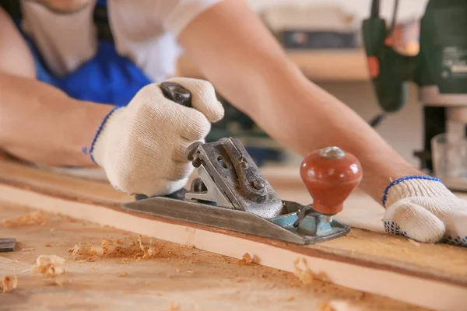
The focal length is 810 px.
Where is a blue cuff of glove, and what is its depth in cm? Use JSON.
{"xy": [404, 179], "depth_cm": 81.6}
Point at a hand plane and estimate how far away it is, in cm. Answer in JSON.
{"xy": [256, 198], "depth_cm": 75.5}
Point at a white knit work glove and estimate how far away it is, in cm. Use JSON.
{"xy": [155, 138], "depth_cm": 79.8}
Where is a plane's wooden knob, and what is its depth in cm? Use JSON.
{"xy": [330, 178], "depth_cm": 66.8}
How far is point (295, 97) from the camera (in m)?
0.956
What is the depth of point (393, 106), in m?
1.213
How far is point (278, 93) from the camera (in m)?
0.971
